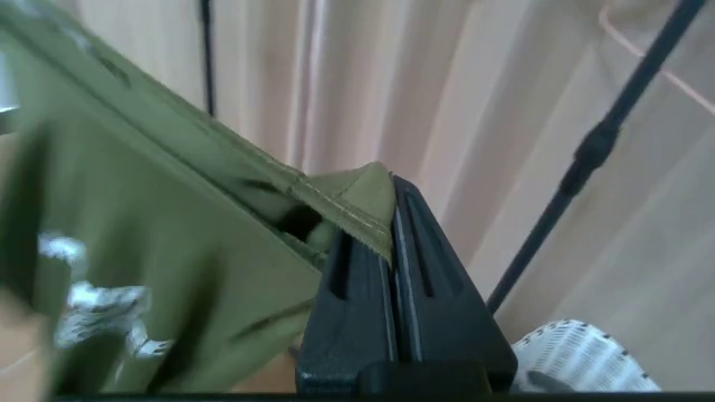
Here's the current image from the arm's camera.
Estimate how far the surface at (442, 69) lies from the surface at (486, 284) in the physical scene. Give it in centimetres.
49.3 centimetres.
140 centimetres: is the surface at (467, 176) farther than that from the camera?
No.
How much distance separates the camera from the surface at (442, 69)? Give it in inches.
24.6 inches.
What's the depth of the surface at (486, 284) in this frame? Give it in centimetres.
83.6 centimetres.
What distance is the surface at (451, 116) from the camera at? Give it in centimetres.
68.4 centimetres.
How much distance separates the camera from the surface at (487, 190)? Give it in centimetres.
71.3 centimetres.
